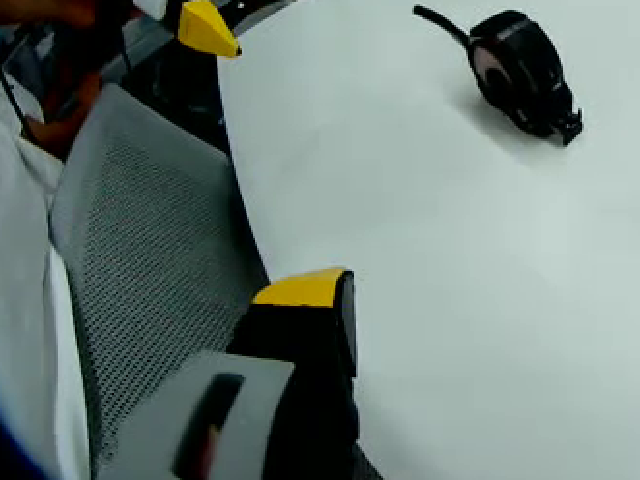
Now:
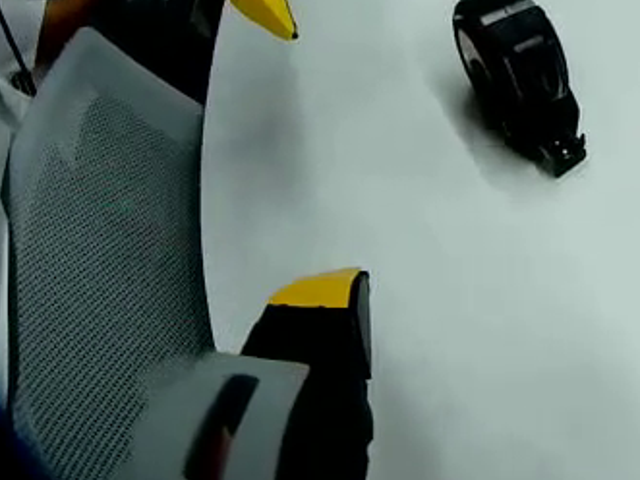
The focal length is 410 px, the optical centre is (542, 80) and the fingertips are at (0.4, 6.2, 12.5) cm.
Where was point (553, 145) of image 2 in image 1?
[558, 122]
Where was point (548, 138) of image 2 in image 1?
[554, 117]
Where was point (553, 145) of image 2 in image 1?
[558, 122]
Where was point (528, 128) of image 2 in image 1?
[540, 112]
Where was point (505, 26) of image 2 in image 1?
[516, 38]
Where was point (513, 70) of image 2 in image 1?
[527, 69]
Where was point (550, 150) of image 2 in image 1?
[557, 126]
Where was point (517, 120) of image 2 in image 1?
[531, 106]
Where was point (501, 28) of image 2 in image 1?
[514, 40]
